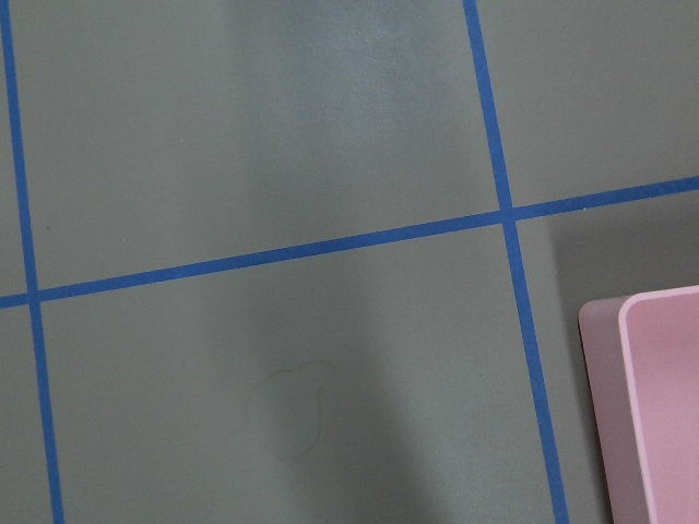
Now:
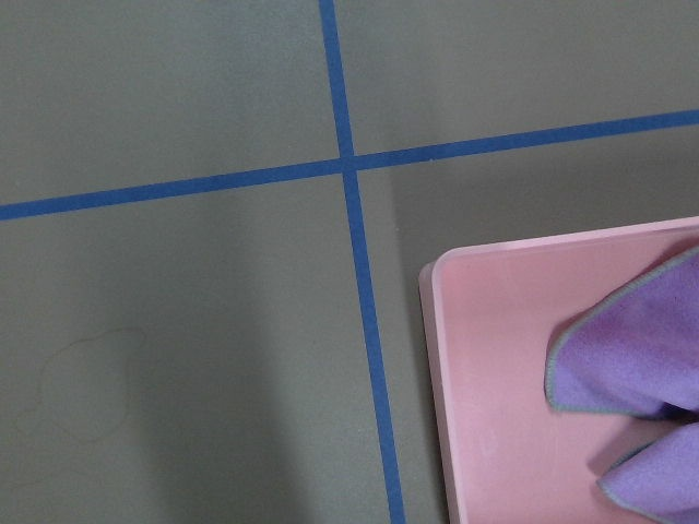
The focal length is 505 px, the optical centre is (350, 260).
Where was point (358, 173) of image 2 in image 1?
[517, 222]
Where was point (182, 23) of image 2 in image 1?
[361, 103]
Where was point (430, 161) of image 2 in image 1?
[584, 209]
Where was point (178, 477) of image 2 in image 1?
[363, 493]
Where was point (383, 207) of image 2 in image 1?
[542, 253]
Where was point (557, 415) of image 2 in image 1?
out of view
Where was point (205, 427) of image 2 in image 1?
[386, 449]
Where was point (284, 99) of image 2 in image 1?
[449, 162]
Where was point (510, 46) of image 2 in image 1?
[656, 103]
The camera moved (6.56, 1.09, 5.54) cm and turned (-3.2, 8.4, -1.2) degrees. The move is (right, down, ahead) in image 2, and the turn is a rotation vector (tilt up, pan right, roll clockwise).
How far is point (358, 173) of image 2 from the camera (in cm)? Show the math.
Same point in image 1: (517, 222)
Lens distortion: small
Without the rotation = (517, 222) rotated by (3.2, -8.4, 1.2) degrees = (440, 198)
Parallax in x = 440 - 358 = 82 px
Pixels from centre = 440 - 350 = 90 px
Depth = (focal length * move right - pixels from centre * move ahead) / parallax = (505 * 6.56 - 90 * 5.54) / 82 = (3312.8 - 498.6) / 82 = 2814.2 / 82 = 34.3 cm
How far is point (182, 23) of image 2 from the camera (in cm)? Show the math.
Same point in image 1: (361, 103)
Lens distortion: small
Without the rotation = (361, 103) rotated by (3.2, -8.4, 1.2) degrees = (290, 70)
Parallax in x = 290 - 182 = 108 px
Pixels from centre = 290 - 350 = -60 px
Depth = (focal length * move right - pixels from centre * move ahead) / parallax = (505 * 6.56 - (-60) * 5.54) / 108 = (3312.8 - (-332.4)) / 108 = 3645.2 / 108 = 33.8 cm
